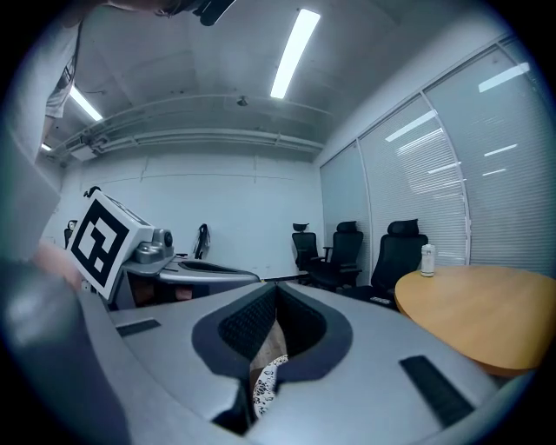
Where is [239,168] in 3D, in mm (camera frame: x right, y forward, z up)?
(-791, 2468, 1044)

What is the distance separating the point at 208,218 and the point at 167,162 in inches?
61.40

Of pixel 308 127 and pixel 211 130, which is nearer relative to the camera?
pixel 211 130

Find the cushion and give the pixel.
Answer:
(266, 382)

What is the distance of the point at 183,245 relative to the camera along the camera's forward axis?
6.785 ft

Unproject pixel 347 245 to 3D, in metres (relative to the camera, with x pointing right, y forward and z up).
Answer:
(0.963, 1.713, -0.358)

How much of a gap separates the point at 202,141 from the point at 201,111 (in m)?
0.754

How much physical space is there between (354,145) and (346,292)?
1949mm

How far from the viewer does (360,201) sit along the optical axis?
1.643 metres

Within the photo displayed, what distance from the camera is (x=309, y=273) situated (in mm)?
1750

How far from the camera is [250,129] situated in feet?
7.848

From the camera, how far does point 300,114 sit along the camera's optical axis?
2237 millimetres

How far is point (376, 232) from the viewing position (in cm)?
140.1

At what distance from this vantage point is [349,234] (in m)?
1.729

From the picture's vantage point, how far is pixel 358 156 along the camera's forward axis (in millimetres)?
1610

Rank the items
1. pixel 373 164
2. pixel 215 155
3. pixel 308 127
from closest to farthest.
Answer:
pixel 373 164, pixel 215 155, pixel 308 127

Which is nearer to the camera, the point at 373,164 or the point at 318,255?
the point at 373,164

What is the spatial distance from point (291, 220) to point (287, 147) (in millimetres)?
1473
